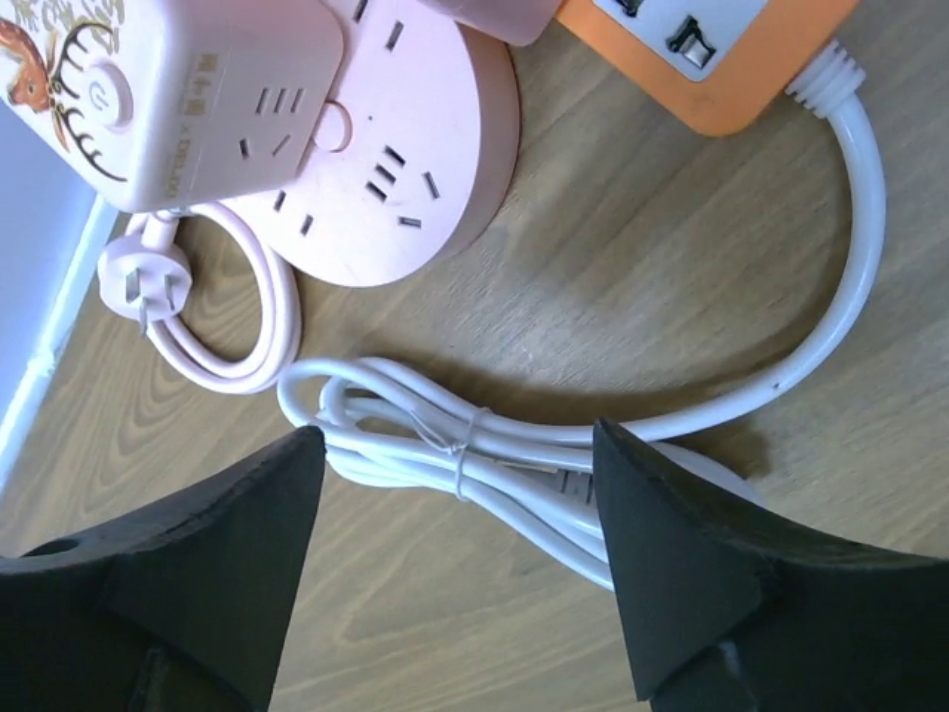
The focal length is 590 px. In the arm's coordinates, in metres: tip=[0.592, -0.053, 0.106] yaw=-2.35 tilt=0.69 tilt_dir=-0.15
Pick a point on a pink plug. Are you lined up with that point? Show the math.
Pink plug: at (143, 282)
Spot straight below the gripper: (546, 356)
Error right in the picture ~ -0.170 m
Error up in the picture ~ 0.019 m
Picture right, in the arm's axes = (cos(yaw), sin(yaw)) = (cos(-2.35), sin(-2.35)) = (-0.703, -0.711)
Picture up, in the arm's axes = (-sin(yaw), cos(yaw)) = (0.711, -0.703)
Move = error right * picture right + error up * picture up = -0.170 * (-0.703, -0.711) + 0.019 * (0.711, -0.703) = (0.133, 0.108) m
New position = tip + move = (0.592, -0.053) + (0.133, 0.108) = (0.725, 0.055) m
Length of the move = sqrt(0.133**2 + 0.108**2) = 0.171 m
Lined up (within 0.02 m)? 0.171 >= 0.02, so no
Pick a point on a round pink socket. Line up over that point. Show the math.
Round pink socket: at (392, 178)
Spot straight below the gripper: (546, 356)
Error right in the picture ~ -0.038 m
Error up in the picture ~ 0.061 m
Picture right, in the arm's axes = (cos(yaw), sin(yaw)) = (cos(-2.35), sin(-2.35)) = (-0.703, -0.711)
Picture up, in the arm's axes = (-sin(yaw), cos(yaw)) = (0.711, -0.703)
Move = error right * picture right + error up * picture up = -0.038 * (-0.703, -0.711) + 0.061 * (0.711, -0.703) = (0.070, -0.016) m
New position = tip + move = (0.592, -0.053) + (0.070, -0.016) = (0.662, -0.069) m
Length of the move = sqrt(0.070**2 + (-0.016)**2) = 0.072 m
Lined up before the move (within 0.02 m)? 0.072 >= 0.02, so no
